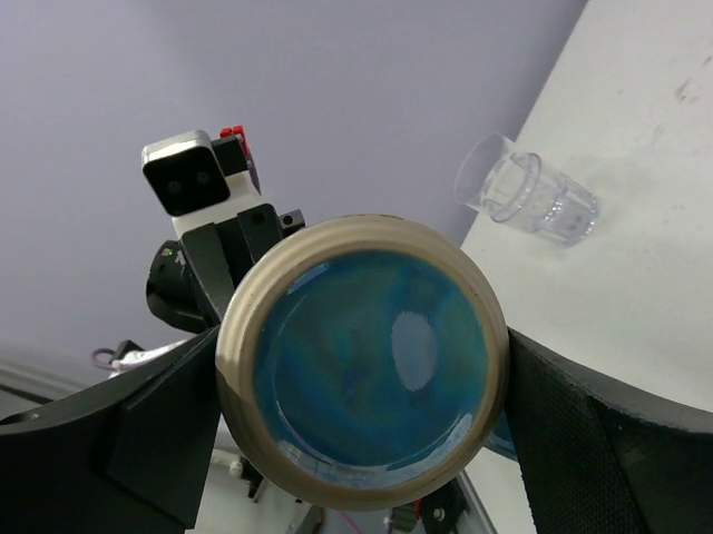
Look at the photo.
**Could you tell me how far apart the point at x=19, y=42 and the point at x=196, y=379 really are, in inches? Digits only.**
30.4

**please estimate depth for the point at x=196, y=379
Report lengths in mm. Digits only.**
114

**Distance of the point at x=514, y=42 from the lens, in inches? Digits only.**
28.2

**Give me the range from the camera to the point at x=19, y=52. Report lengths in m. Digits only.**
0.629

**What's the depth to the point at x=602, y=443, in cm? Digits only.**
8.0

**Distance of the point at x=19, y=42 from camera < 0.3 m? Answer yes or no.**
No

